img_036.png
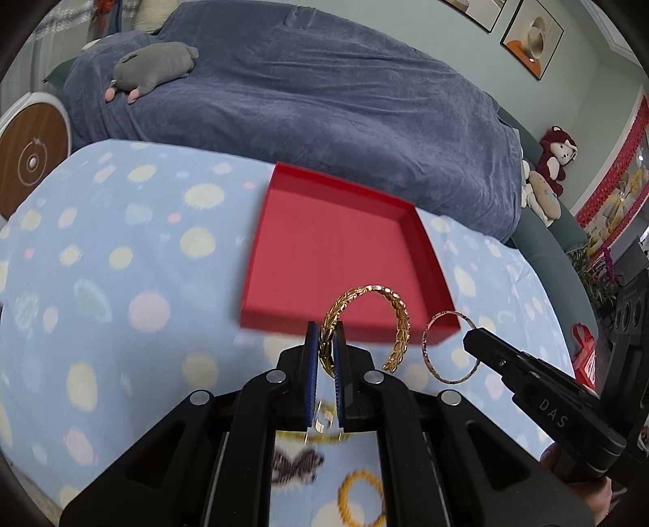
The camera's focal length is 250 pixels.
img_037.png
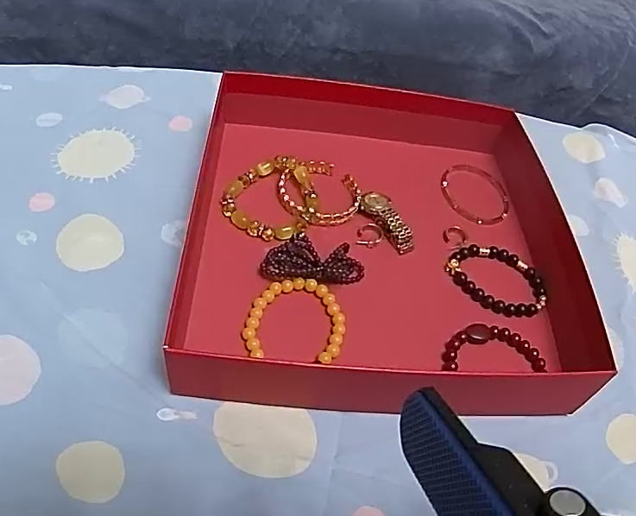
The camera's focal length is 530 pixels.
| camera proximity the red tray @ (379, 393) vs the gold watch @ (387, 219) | The red tray. |
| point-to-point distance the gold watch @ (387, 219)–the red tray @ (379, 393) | 14 cm. |
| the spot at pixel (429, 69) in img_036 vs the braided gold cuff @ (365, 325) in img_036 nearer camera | The braided gold cuff @ (365, 325) in img_036. |
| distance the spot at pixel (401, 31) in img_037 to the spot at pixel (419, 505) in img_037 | 76 cm. |
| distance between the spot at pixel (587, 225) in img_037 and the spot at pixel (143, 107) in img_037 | 39 cm. |
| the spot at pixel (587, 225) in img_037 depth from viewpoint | 41 cm. |
